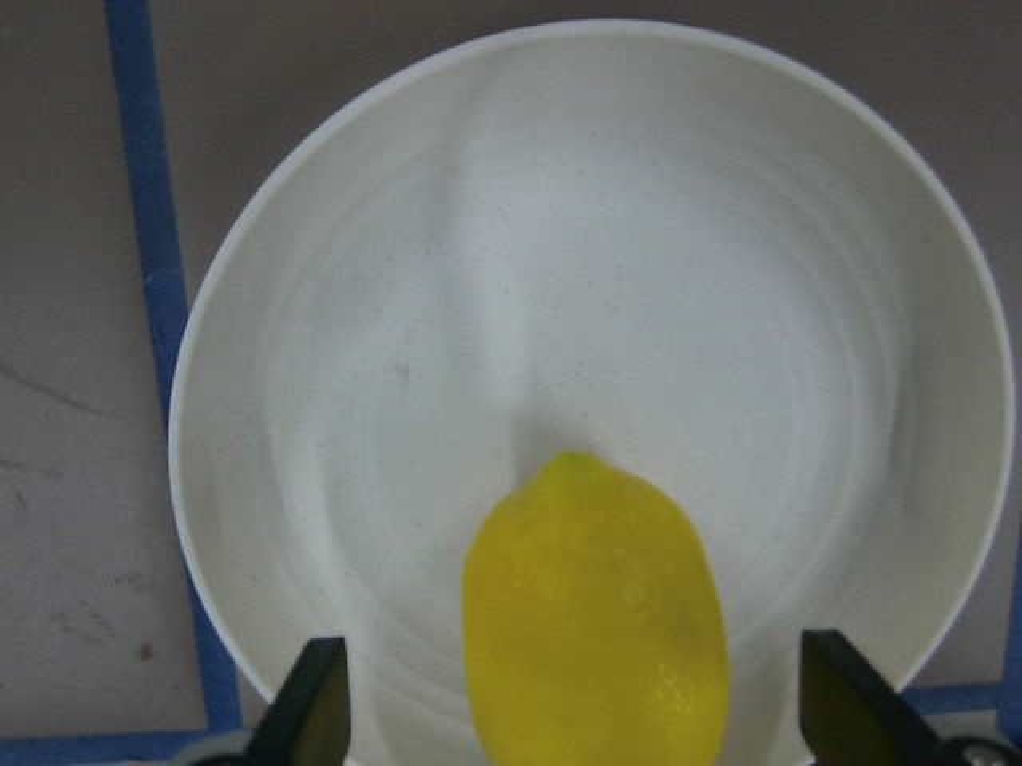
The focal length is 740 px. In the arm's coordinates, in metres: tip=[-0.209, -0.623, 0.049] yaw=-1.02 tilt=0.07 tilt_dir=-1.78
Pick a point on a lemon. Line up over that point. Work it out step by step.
Lemon: pixel (598, 647)
Where the gripper would land: (568, 650)
Error right in the image ≈ 0.004 m
Error up in the image ≈ 0.009 m
Image right, in the arm's axes = (cos(yaw), sin(yaw)) = (cos(-1.02), sin(-1.02)) = (0.523, -0.852)
Image up, in the arm's axes = (-sin(yaw), cos(yaw)) = (0.852, 0.523)
Move = error right × image right + error up × image up = 0.004 × (0.523, -0.852) + 0.009 × (0.852, 0.523) = (0.010, 0.001) m
Target = tip + move = (-0.209, -0.623) + (0.010, 0.001) = (-0.199, -0.622) m
Distance to move = √(0.010² + 0.001²) = 0.010 m
Lined up already (within 0.02 m)? 0.010 < 0.02, so yes
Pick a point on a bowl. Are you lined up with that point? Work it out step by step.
Bowl: pixel (633, 243)
Where the gripper would land: (568, 650)
Error right in the image ≈ 0.021 m
Error up in the image ≈ 0.088 m
Image right, in the arm's axes = (cos(yaw), sin(yaw)) = (cos(-1.02), sin(-1.02)) = (0.523, -0.852)
Image up, in the arm's axes = (-sin(yaw), cos(yaw)) = (0.852, 0.523)
Move = error right × image right + error up × image up = 0.021 × (0.523, -0.852) + 0.088 × (0.852, 0.523) = (0.086, 0.028) m
Target = tip + move = (-0.209, -0.623) + (0.086, 0.028) = (-0.123, -0.595) m
Distance to move = √(0.086² + 0.028²) = 0.090 m
Lined up (within 0.02 m)? 0.090 ≥ 0.02, so no
